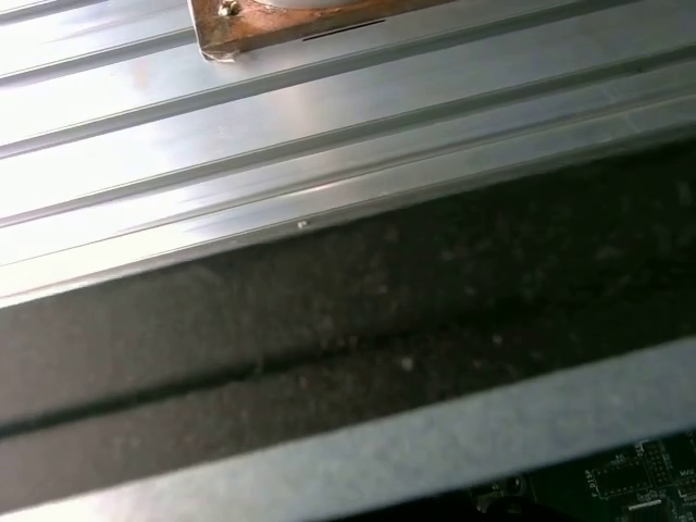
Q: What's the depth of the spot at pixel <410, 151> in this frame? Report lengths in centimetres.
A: Approx. 21.6 cm.
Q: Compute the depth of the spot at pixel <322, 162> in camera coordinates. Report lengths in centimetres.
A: Approx. 21.7 cm.
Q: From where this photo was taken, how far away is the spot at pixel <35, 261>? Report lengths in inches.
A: Approx. 8.4 in.
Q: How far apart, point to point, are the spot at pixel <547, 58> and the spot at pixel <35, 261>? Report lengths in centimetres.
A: Approx. 28.1 cm.
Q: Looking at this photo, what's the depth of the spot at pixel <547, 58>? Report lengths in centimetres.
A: Approx. 22.1 cm.
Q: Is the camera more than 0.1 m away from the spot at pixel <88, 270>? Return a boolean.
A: True
